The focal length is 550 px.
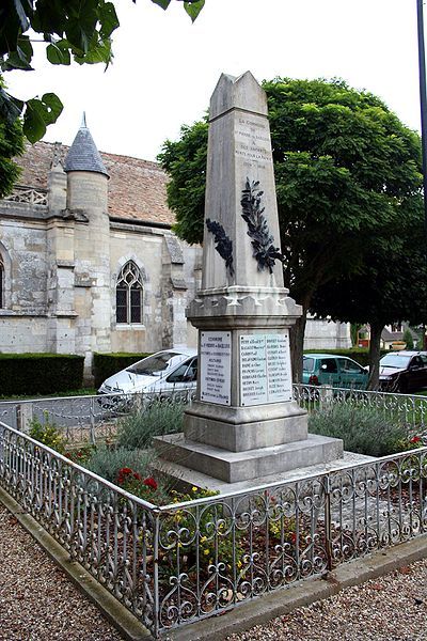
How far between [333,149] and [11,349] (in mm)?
12820

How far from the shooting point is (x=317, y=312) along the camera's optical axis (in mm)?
17375

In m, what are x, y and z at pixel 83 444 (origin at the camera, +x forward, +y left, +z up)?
(8.17, 1.94, -1.86)

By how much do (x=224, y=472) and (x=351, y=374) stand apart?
12552mm

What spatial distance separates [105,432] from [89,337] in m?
11.4

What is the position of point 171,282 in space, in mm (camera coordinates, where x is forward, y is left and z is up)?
(22391, 1724, 1549)

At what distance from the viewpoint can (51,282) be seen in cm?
1952

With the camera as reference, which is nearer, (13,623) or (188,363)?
(13,623)

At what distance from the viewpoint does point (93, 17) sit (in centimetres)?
224

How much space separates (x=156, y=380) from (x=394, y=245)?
649cm

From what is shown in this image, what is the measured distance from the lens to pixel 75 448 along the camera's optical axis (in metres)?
7.88

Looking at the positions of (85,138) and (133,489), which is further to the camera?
(85,138)

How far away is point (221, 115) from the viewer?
259 inches

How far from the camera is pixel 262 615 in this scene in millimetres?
3555

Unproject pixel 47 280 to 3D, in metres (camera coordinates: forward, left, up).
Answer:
(19.78, 6.00, 1.45)

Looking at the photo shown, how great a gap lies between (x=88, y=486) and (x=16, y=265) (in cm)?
1627

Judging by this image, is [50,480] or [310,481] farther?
[50,480]

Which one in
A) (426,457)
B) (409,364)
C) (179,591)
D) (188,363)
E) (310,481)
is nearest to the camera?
(179,591)

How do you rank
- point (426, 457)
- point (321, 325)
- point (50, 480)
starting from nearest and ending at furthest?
point (50, 480) → point (426, 457) → point (321, 325)

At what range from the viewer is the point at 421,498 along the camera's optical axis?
4.95 metres

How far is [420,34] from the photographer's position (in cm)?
931

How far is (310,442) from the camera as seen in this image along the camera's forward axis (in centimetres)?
625

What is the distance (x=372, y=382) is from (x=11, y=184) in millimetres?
10984
